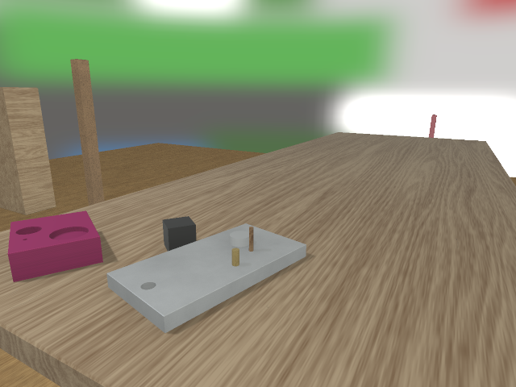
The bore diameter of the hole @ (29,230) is 1.0 in.
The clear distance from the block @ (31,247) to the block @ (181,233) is 2.9 in.
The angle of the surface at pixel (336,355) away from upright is 90 deg.
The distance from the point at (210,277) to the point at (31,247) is 7.7 in.
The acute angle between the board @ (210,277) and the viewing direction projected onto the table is 43 deg.
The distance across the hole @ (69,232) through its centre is 1.6 in.
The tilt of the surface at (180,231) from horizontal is 89 deg.
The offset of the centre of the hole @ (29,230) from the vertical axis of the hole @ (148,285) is 7.6 in.
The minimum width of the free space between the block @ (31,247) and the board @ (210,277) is 2.3 in.
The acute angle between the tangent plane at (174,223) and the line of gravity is 89 deg.
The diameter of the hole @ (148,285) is 0.5 in.
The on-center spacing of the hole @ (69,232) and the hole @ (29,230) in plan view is 2.0 in.
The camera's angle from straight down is 74 deg.
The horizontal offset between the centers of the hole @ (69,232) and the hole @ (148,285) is 5.7 in.
